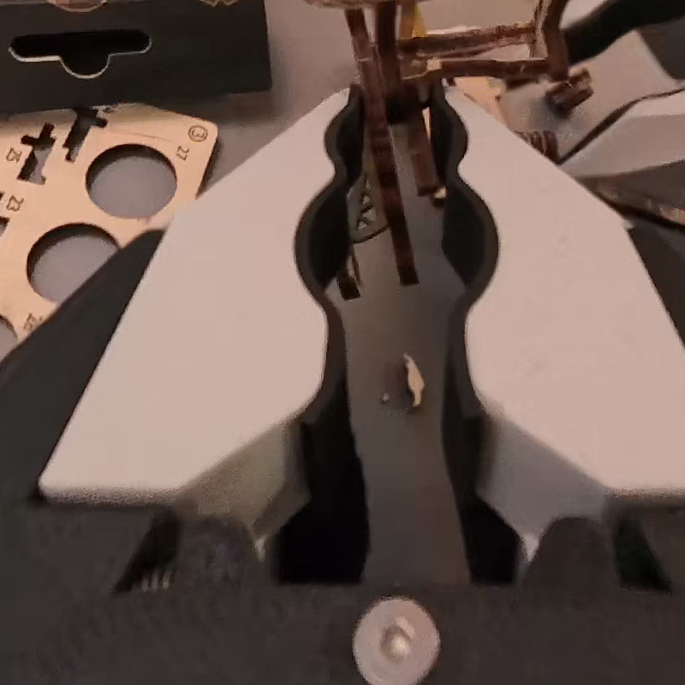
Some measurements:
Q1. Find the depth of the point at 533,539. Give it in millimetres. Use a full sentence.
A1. The range from the camera to the point at 533,539 is 80 millimetres.

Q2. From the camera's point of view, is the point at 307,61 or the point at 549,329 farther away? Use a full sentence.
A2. When the point at 549,329 and the point at 307,61 are compared by camera distance, the farther is the point at 307,61.

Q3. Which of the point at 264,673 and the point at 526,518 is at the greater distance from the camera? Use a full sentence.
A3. Comparing how far the point at 264,673 and the point at 526,518 are from the camera, the farther is the point at 526,518.

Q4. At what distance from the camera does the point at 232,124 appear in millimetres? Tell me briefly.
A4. The scene depth at the point at 232,124 is 186 millimetres.

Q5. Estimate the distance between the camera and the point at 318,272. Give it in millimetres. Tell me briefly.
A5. The point at 318,272 sits 101 millimetres from the camera.

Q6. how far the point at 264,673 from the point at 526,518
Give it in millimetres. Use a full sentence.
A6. The segment joining the point at 264,673 and the point at 526,518 has a length of 32 millimetres.

